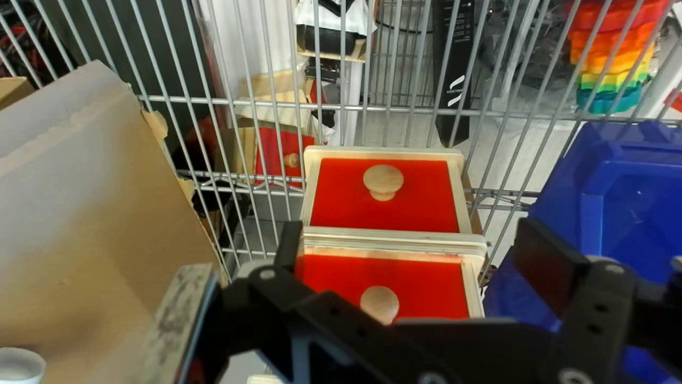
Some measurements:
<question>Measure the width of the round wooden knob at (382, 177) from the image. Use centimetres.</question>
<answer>About 3.1 centimetres</answer>
